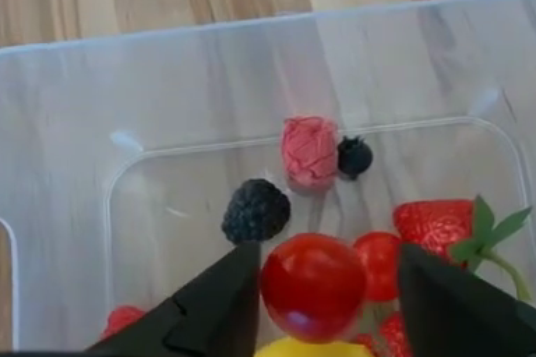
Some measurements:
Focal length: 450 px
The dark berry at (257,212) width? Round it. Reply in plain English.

Best guess: 3 cm.

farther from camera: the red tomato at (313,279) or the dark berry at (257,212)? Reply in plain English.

My answer is the dark berry.

